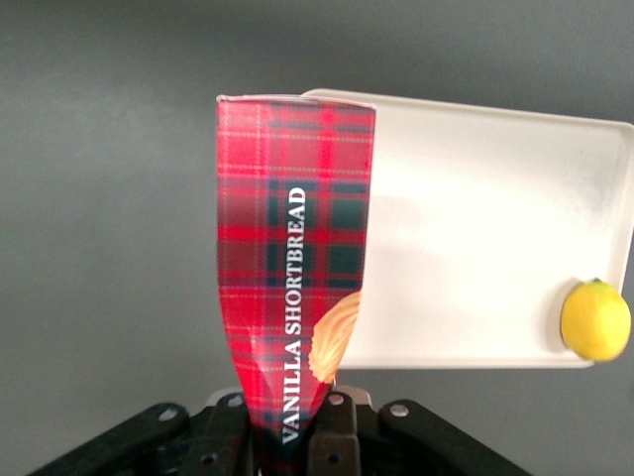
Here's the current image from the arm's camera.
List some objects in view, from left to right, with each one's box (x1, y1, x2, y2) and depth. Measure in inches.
1. white rectangular tray: [306, 89, 634, 368], 15.5 in
2. yellow lemon: [561, 280, 631, 362], 15.3 in

